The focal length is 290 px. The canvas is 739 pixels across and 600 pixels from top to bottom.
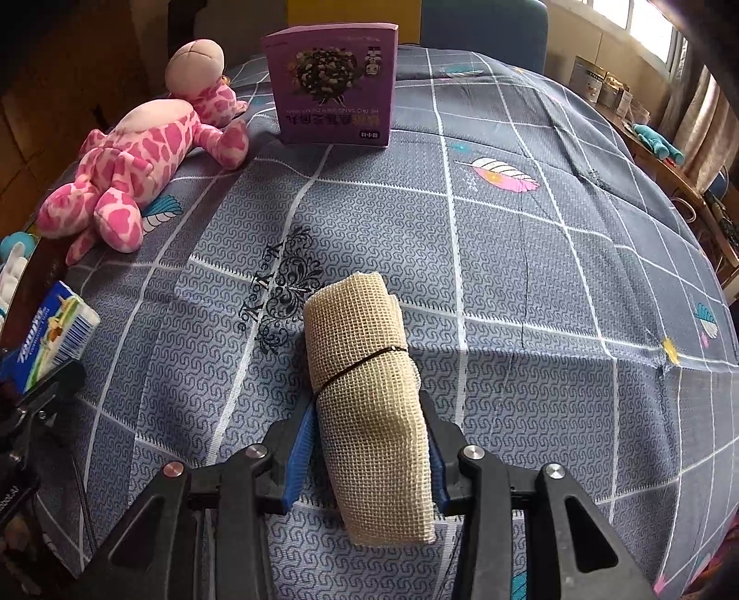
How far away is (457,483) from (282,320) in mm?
109

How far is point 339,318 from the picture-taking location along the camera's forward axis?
0.11 m

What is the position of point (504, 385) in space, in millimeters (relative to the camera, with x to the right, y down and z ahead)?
(68, 31, 123)

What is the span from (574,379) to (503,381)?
48 mm

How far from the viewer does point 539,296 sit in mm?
150

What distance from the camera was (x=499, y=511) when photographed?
5.1cm

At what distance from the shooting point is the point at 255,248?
0.16 m

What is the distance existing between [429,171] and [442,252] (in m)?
0.09

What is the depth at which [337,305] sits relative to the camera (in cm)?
11.0

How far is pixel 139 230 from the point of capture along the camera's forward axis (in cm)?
15.1

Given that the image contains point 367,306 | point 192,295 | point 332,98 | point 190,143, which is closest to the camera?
point 367,306

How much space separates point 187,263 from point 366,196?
127mm

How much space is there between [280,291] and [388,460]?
0.10m

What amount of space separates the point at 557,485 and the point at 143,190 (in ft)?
0.99

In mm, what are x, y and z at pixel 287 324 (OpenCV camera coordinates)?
(-38, 1, 138)

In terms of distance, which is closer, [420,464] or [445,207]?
[420,464]

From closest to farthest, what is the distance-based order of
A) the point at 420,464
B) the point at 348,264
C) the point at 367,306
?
the point at 420,464 → the point at 367,306 → the point at 348,264

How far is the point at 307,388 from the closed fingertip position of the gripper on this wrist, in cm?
2.9

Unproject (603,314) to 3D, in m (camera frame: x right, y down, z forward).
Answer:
(0.166, -0.005, 0.144)

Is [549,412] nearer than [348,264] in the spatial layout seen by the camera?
Yes

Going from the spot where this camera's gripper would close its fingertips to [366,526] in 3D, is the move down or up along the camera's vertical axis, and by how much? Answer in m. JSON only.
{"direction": "down", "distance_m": 0.032}

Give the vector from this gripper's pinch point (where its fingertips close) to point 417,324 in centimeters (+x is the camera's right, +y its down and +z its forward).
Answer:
(2.6, -3.5, 1.0)

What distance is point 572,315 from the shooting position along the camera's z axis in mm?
143

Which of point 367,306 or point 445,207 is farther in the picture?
point 445,207

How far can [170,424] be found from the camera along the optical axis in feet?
0.34

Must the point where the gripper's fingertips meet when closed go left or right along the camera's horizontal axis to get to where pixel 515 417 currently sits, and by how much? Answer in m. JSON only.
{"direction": "right", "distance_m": 0.072}

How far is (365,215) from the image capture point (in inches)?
7.00
